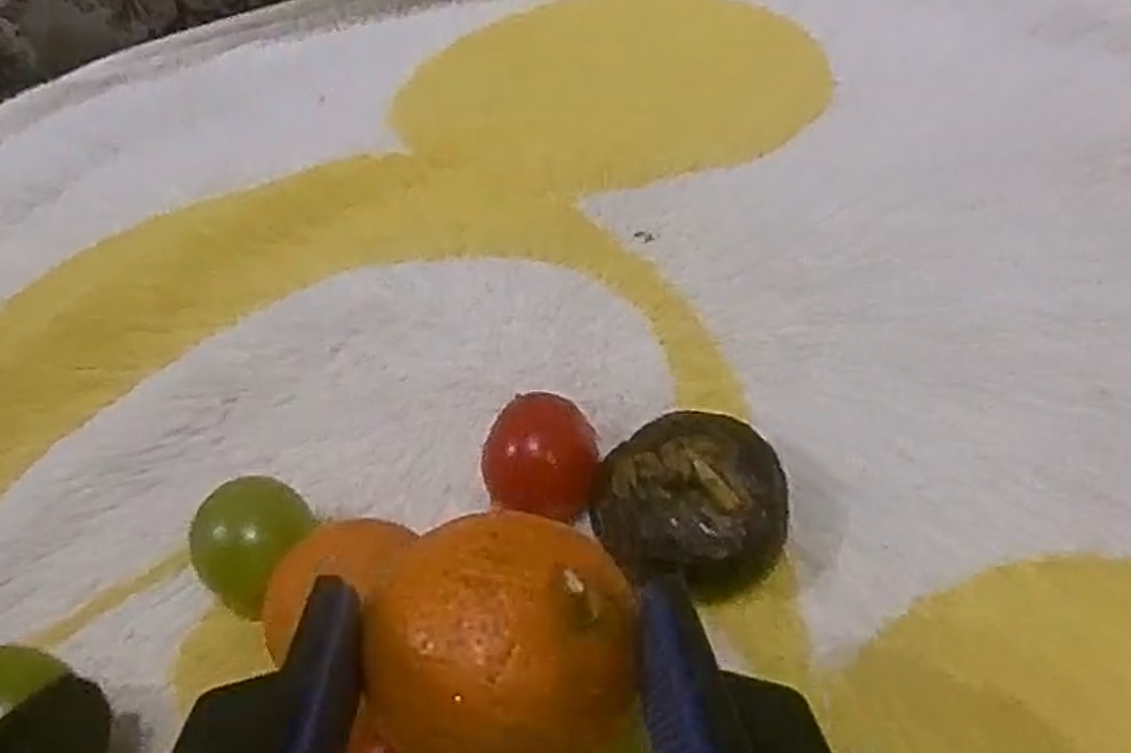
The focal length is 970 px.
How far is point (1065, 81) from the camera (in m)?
0.248
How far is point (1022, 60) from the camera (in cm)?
26.1
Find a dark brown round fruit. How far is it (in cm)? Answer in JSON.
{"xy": [691, 501], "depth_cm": 17.9}
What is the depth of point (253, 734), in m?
0.085
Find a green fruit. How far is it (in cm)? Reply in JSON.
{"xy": [251, 523], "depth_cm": 20.4}
